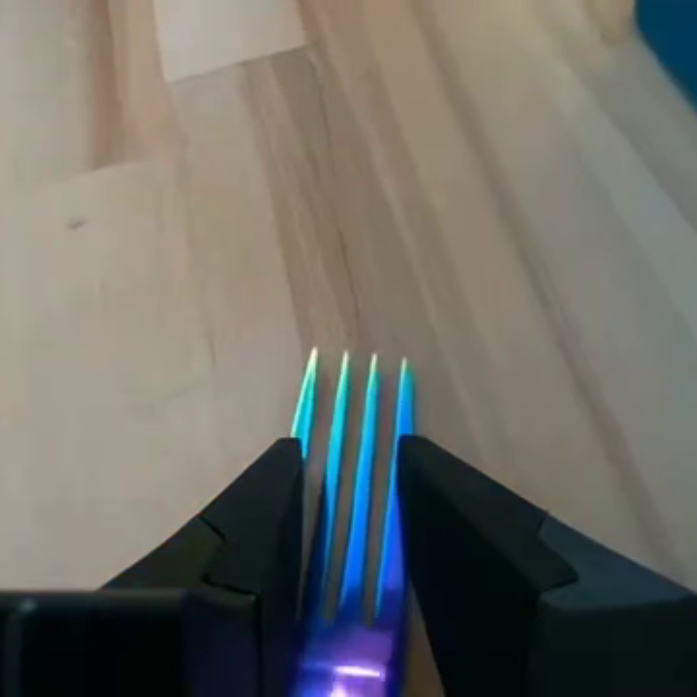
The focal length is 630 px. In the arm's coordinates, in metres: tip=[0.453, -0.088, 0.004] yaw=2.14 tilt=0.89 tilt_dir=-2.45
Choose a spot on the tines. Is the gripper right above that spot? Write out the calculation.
Tines: pixel (355, 564)
Where the gripper would land: (361, 470)
Gap right in the image: about -0.002 m
Gap up in the image: about -0.016 m
Image right, in the arm's axes = (cos(yaw), sin(yaw)) = (cos(2.14), sin(2.14)) = (-0.539, 0.842)
Image up, in the arm's axes = (-sin(yaw), cos(yaw)) = (-0.842, -0.539)
Move = gap right * image right + gap up * image up = -0.002 * (-0.539, 0.842) + (-0.016) * (-0.842, -0.539) = (0.015, 0.007) m
New position = tip + move = (0.453, -0.088) + (0.015, 0.007) = (0.468, -0.081) m
Distance to move = sqrt(0.015^2 + 0.007^2) = 0.017 m
Lined up (within 0.02 m)? 0.017 < 0.02, so yes
